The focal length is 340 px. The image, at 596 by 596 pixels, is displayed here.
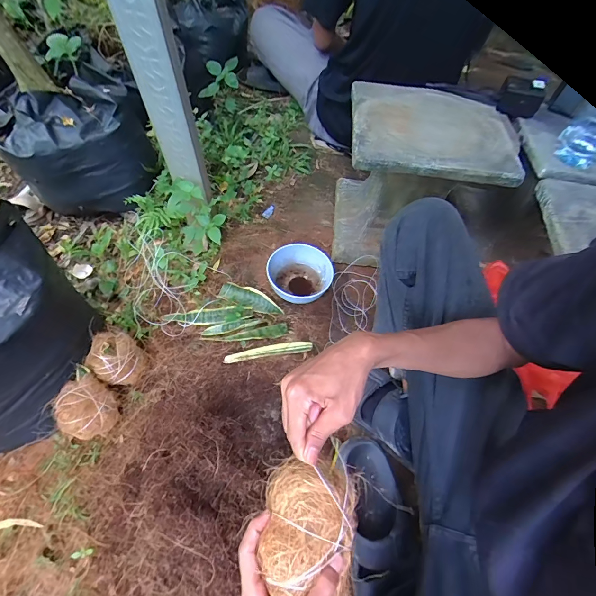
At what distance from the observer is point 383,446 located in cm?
63.3

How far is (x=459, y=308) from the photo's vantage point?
43.5cm

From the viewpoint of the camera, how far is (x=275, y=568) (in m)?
0.290

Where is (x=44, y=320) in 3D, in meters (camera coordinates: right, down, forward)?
(-0.389, 0.035, 0.518)

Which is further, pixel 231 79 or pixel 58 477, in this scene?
pixel 231 79

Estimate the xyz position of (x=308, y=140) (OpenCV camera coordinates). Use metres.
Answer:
(0.037, -0.540, 1.160)

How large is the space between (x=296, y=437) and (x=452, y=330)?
0.217 meters

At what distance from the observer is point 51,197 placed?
0.828m

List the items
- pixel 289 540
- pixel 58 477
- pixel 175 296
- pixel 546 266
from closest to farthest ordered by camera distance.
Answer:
pixel 289 540, pixel 546 266, pixel 58 477, pixel 175 296

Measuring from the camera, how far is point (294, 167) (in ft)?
3.578

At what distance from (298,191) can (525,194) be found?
595mm

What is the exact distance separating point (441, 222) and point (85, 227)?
90.1cm

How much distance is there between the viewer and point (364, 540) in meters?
0.487

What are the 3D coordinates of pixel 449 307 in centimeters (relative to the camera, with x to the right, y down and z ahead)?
(19.3, 1.2, 43.1)

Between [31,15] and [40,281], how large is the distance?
4.097 feet

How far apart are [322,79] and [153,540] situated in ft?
4.197

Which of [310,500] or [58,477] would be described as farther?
[58,477]

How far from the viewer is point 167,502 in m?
0.513

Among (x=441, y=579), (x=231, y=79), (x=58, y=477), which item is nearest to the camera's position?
(x=441, y=579)

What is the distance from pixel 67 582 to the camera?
1.611 ft

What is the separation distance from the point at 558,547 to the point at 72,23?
1.662 metres

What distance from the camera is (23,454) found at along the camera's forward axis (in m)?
0.597

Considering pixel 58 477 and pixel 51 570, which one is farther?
pixel 58 477
